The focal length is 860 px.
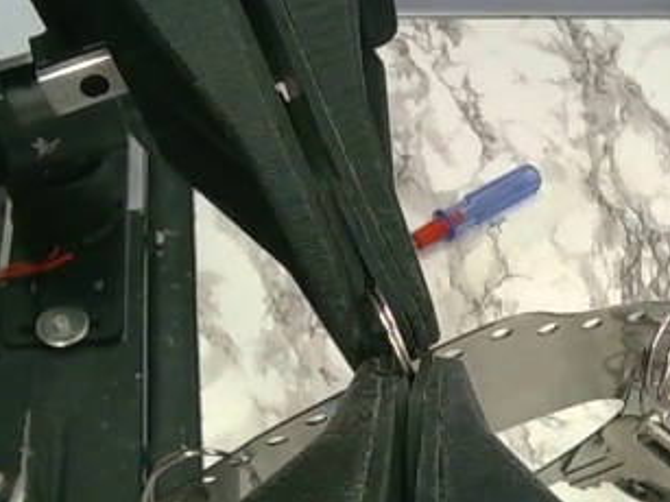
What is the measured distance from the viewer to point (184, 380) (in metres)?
0.534

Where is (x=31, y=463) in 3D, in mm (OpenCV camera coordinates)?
(-165, 117, 494)

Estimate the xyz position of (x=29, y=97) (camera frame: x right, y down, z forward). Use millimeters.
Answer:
(-160, -82, 482)

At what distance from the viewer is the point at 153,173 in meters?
0.643

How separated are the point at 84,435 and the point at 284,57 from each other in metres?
0.416

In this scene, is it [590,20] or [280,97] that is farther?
[590,20]

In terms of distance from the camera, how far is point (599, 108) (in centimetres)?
71.0

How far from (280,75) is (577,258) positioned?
0.498 metres

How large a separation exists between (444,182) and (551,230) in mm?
89

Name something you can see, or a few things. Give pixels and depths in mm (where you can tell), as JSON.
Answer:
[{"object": "small metal ring", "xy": [389, 321]}, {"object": "red-and-blue screwdriver", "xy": [472, 206], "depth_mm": 610}, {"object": "band", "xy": [592, 352]}, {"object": "grey key", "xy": [636, 452]}]

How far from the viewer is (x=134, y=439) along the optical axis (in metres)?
0.508

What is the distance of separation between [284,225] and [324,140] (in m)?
0.015

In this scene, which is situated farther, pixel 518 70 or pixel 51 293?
pixel 518 70

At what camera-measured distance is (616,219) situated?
0.629 metres

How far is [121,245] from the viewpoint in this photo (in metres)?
0.588

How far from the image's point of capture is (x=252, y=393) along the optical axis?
20.71 inches

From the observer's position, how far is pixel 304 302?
571 mm

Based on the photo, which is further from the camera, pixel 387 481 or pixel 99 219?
pixel 99 219
